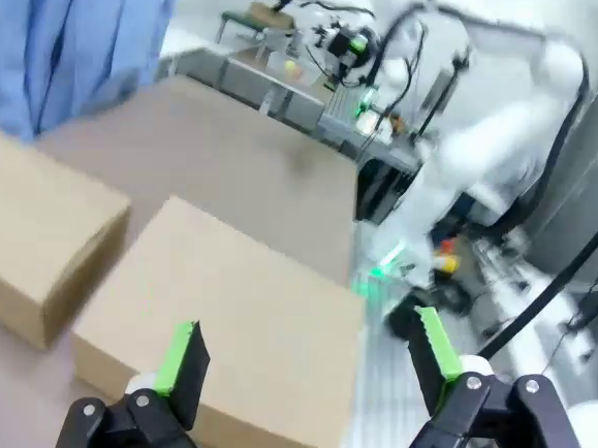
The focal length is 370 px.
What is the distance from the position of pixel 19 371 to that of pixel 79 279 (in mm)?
111

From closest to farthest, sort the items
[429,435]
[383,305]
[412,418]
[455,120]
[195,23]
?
[429,435] → [412,418] → [383,305] → [195,23] → [455,120]

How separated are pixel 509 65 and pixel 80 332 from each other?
362.4cm

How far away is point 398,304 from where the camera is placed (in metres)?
0.798

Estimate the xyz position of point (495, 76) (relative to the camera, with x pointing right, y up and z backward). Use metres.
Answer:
(1.772, 1.329, -2.891)

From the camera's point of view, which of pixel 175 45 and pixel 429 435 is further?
pixel 175 45

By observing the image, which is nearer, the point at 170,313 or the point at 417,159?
the point at 170,313

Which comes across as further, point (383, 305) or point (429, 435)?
point (383, 305)

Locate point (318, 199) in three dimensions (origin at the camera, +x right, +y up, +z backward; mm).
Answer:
(41, 50, -778)

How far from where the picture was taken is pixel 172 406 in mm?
98

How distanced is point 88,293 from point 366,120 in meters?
1.782

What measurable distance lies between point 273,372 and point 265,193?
1.417 feet

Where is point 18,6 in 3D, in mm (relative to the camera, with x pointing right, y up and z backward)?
(-394, 303, -352)

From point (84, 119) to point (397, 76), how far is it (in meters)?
1.526

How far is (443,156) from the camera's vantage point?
76.9 cm

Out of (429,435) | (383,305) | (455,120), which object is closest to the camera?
(429,435)

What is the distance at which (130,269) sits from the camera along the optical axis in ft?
1.044

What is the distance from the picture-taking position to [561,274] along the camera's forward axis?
1.612 ft

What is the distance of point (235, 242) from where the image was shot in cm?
41.5

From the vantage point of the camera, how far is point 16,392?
24.3cm

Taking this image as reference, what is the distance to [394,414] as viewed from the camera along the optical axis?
0.608m

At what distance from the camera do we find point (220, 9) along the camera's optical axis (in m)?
2.978

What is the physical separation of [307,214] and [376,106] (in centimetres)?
143.3
